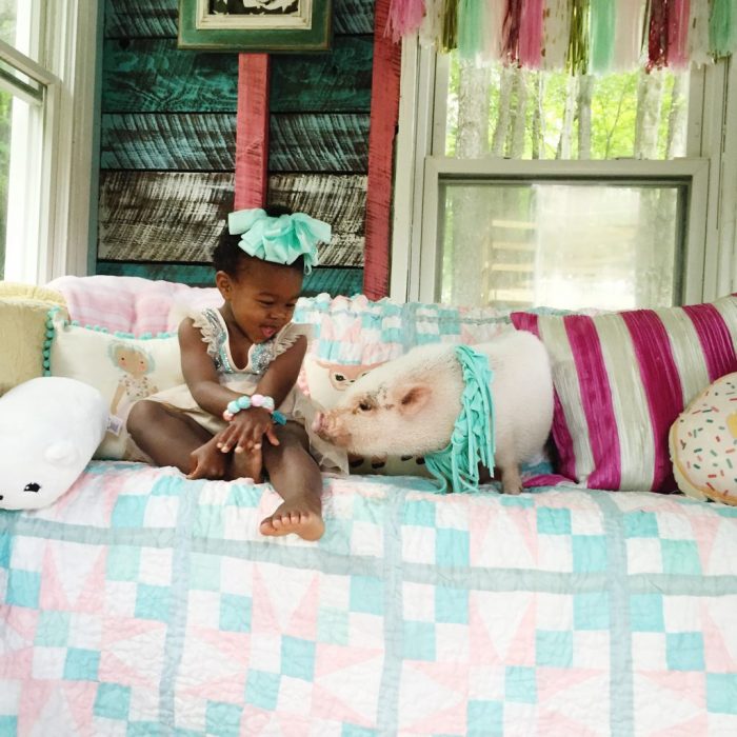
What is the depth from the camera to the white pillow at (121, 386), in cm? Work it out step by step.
Opposite edges: (50, 311), (143, 459)
True span parallel to the image plane: about 36.8 cm
Apparent span = sqrt((143 - 50)^2 + (459 - 311)^2) = 175 px
Focal length: about 750 px
Depth = focal length * true span / apparent span = 750 * 36.8 / 175 = 157.7 cm
